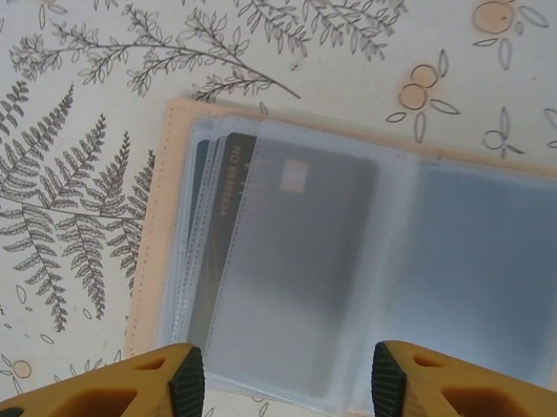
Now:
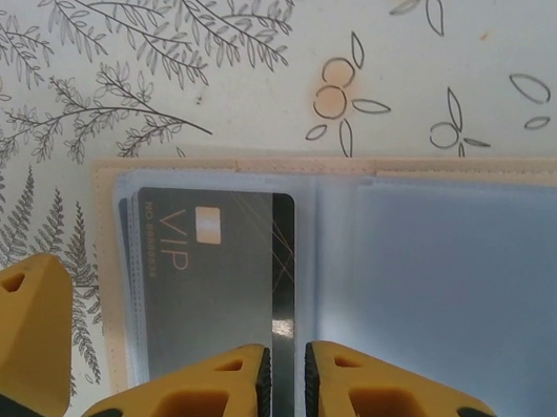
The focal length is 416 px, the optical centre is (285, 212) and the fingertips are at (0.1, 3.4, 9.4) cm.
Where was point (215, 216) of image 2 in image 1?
[303, 170]
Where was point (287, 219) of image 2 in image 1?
[368, 182]
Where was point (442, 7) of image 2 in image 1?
[511, 51]
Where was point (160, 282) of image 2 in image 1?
[229, 221]
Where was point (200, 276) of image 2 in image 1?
[275, 221]
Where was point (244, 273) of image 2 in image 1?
[318, 224]
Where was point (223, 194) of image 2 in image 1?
[315, 152]
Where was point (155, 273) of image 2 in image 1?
[226, 212]
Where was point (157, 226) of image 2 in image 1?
[240, 169]
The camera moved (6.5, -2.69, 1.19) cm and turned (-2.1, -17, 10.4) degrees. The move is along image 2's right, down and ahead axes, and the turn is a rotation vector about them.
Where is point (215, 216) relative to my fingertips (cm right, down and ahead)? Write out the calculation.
In image 1: (303, 170)
Lens distortion: small
With the camera's turn undone = (303, 170) rotated by (2.1, 17, -10.4) degrees = (422, 137)
Parallax in x = 422 − 215 = 207 px
Pixels from centre = 422 − 285 = 137 px
Depth = (focal length × move right − pixels from centre × move ahead) ÷ parallax = (416 × 6.5 − 137 × 1.19) ÷ 207 = (2704 − 163.03) ÷ 207 = 2540.97 ÷ 207 = 12.3 cm
Right of the camera = (x − centre x) × depth ÷ focal length = (215 − 285) × 12.3 ÷ 416 = -2.1 cm
Down from the camera = (y − centre y) × depth ÷ focal length = (216 − 212) × 12.3 ÷ 416 = 0.1 cm
From the fingertips = (right, down, depth) − fingertips = (-2.1, 0.1, 12.3) − (0.1, 3.4, 9.4) = (-2.2, -3.3, 2.9) cm
Would closing now pinch that exact spot? no
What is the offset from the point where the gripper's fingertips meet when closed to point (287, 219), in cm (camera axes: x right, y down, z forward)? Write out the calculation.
In image 1: (368, 182)
Lens distortion: small
With the camera's turn undone = (368, 182) rotated by (2.1, 17, -10.4) degrees = (499, 134)
Parallax in x = 499 − 287 = 212 px
Pixels from centre = 499 − 285 = 214 px
Depth = (focal length × move right − pixels from centre × move ahead) ÷ parallax = (416 × 6.5 − 214 × 1.19) ÷ 212 = (2704 − 254.66) ÷ 212 = 2449.34 ÷ 212 = 11.6 cm
Right of the camera = (x − centre x) × depth ÷ focal length = (287 − 285) × 11.6 ÷ 416 = 0.1 cm
Down from the camera = (y − centre y) × depth ÷ focal length = (219 − 212) × 11.6 ÷ 416 = 0.2 cm
From the fingertips = (right, down, depth) − fingertips = (0.1, 0.2, 11.6) − (0.1, 3.4, 9.4) = (0.0, -3.2, 2.2) cm
Would closing now pinch that exact spot? no
